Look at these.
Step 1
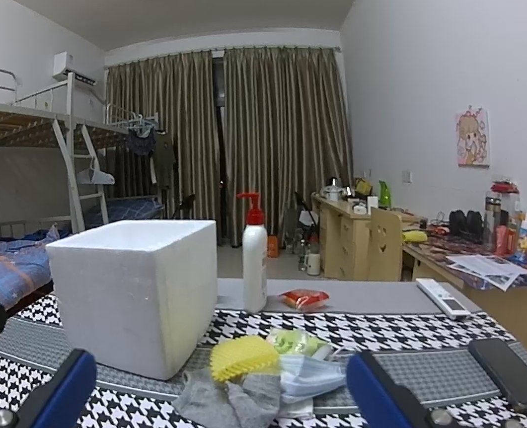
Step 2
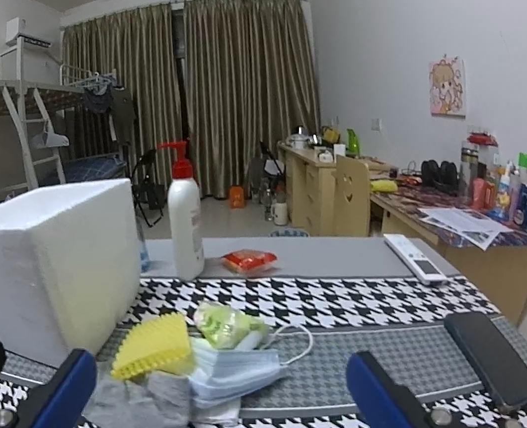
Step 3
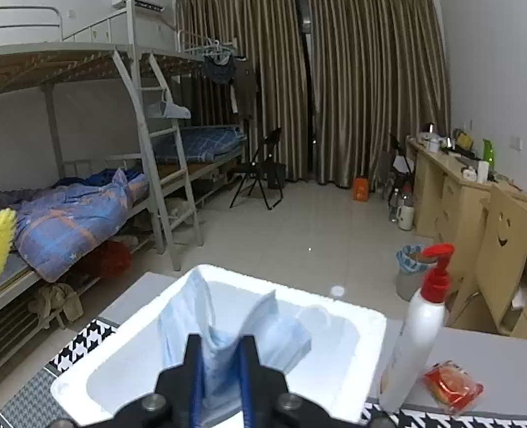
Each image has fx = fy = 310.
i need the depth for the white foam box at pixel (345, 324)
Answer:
~0.2 meters
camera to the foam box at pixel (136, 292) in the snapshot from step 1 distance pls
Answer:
~0.3 meters
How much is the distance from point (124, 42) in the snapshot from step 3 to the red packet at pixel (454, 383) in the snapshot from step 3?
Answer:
~3.6 meters
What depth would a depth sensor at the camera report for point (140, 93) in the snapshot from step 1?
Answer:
~3.9 meters
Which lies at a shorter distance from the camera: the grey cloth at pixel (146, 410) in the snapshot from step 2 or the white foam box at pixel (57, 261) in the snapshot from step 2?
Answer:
The grey cloth
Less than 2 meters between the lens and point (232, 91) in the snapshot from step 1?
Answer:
No
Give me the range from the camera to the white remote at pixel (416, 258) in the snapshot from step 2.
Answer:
~0.5 meters
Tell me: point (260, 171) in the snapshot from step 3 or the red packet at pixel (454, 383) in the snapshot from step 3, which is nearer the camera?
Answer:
The red packet at pixel (454, 383) in the snapshot from step 3
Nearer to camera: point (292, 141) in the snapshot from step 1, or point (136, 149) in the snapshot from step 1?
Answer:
Point (136, 149) in the snapshot from step 1
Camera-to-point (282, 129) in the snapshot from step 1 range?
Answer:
~3.9 meters
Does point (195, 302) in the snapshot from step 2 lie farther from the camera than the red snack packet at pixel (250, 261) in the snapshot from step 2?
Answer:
No
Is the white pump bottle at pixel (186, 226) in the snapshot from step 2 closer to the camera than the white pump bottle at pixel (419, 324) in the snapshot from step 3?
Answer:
No
